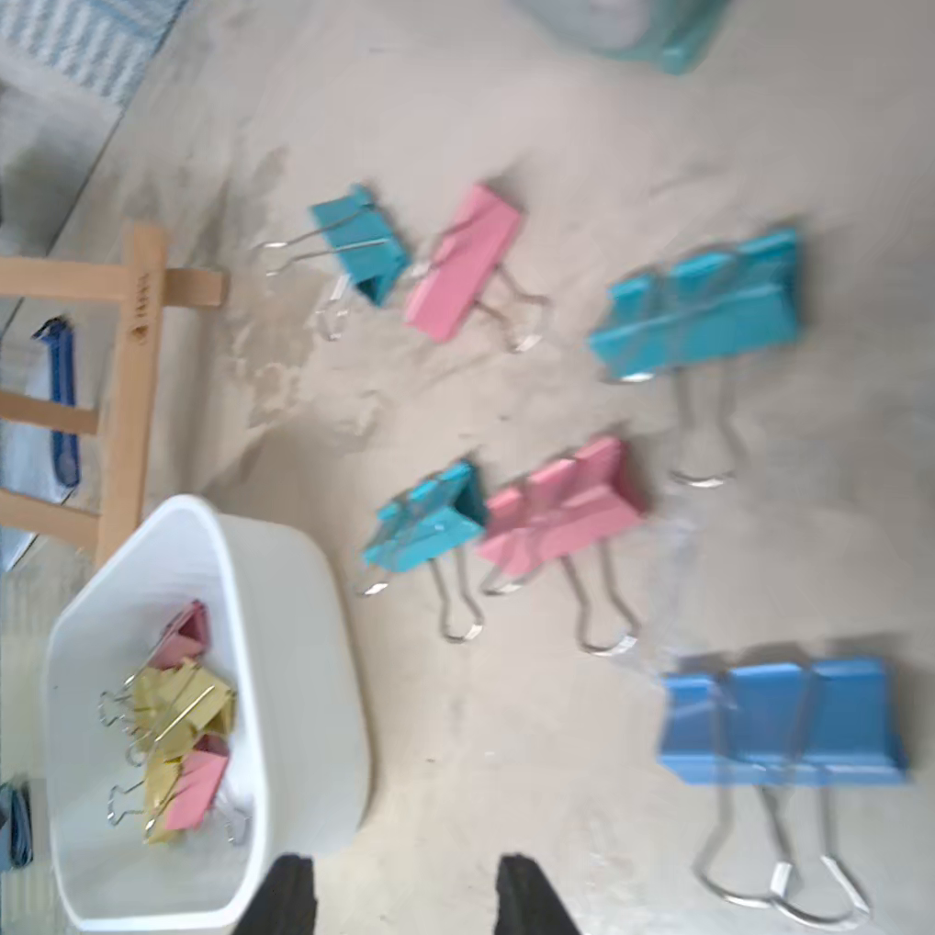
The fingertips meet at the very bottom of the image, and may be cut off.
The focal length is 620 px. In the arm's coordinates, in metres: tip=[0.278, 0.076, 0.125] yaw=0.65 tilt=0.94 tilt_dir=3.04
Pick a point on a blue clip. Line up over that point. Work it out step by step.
Blue clip: at (782, 718)
Spot straight below the gripper: (678, 782)
Offset right in the picture ≈ 0.026 m
Offset up in the picture ≈ 0.018 m
Picture right, in the arm's axes = (cos(yaw), sin(yaw)) = (cos(0.65), sin(0.65)) = (0.796, 0.605)
Picture up, in the arm's axes = (-sin(yaw), cos(yaw)) = (-0.605, 0.796)
Move = offset right · picture right + offset up · picture up = 0.026 · (0.796, 0.605) + 0.018 · (-0.605, 0.796) = (0.010, 0.030) m
Goal = tip + move = (0.278, 0.076) + (0.010, 0.030) = (0.288, 0.106) m
Length of the move = √(0.010² + 0.030²) = 0.032 m
Lined up before moving (within 0.02 m)? 0.032 ≥ 0.02, so no
